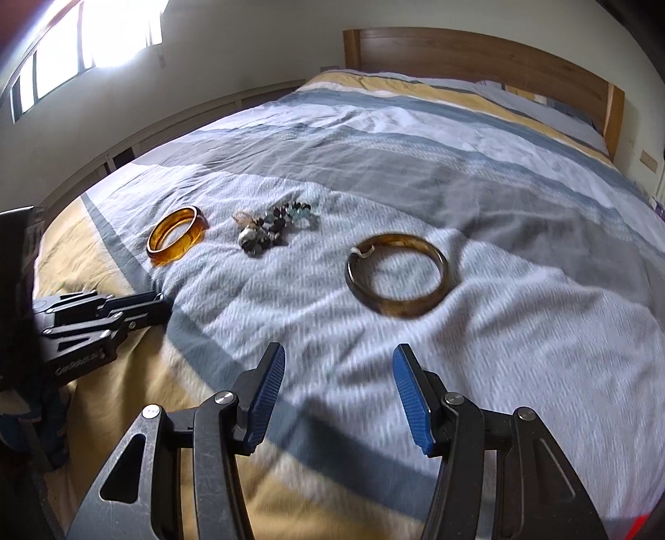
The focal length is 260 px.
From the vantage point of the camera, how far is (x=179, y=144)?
581 mm

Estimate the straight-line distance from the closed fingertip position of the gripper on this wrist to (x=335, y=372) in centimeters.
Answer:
1.1

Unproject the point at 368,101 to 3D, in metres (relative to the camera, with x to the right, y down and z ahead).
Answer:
(0.110, -0.662, 0.762)

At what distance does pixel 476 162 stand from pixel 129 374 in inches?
18.66

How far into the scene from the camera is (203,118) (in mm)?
1183

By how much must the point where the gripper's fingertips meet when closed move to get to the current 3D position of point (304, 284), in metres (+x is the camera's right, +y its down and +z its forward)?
(-0.024, -0.036, 0.046)

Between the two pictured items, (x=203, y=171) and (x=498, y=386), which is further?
(x=203, y=171)

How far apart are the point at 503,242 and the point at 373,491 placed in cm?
20.6

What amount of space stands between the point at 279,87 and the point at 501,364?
2.139m

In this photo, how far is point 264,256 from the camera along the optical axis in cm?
19.8

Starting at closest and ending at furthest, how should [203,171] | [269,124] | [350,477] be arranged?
[350,477] < [203,171] < [269,124]

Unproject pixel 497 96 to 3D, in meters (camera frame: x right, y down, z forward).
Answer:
(0.771, -0.901, 0.808)

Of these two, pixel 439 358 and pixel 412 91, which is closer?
pixel 439 358

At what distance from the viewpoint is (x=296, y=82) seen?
1583mm

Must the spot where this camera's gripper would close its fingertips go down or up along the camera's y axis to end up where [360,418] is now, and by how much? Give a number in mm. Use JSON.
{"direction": "down", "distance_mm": 29}

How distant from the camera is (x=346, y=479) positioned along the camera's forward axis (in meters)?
0.091

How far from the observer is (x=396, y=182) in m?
0.264

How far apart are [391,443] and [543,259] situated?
0.190m

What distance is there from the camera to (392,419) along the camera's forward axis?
0.110 m

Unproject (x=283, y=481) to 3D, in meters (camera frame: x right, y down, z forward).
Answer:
(-0.026, 0.093, 0.092)

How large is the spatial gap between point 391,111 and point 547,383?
0.729 meters

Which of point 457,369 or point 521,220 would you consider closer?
point 457,369

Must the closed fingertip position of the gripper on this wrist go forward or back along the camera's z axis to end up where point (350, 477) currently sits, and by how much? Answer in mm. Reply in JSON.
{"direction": "back", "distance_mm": 37}

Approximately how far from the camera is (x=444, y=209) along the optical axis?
226 millimetres

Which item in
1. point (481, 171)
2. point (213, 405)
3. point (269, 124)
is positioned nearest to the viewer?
point (213, 405)

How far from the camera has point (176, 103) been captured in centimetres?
98.4
